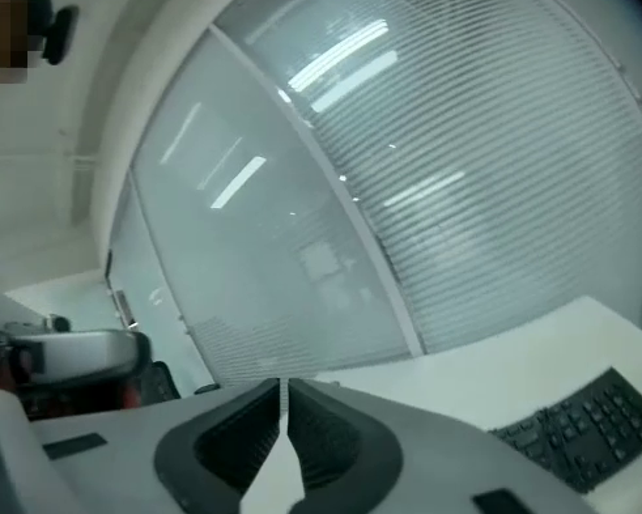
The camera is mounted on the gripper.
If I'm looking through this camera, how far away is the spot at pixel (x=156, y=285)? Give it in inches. 38.1
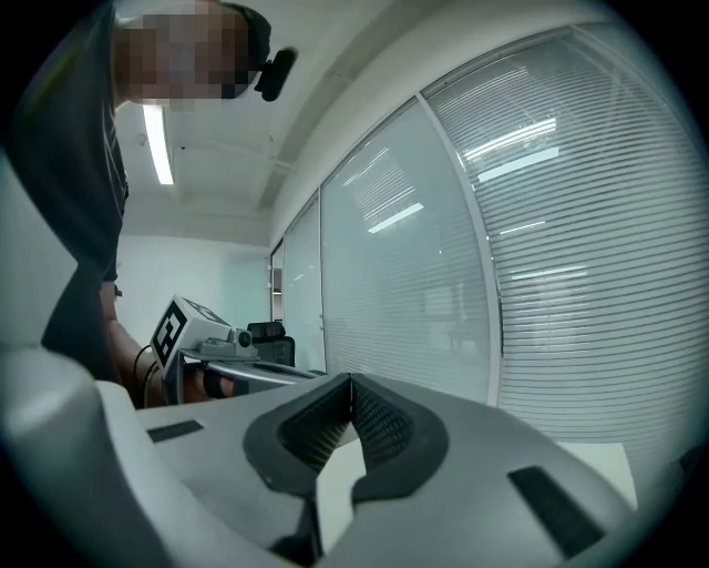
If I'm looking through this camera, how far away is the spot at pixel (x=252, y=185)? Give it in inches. 86.2
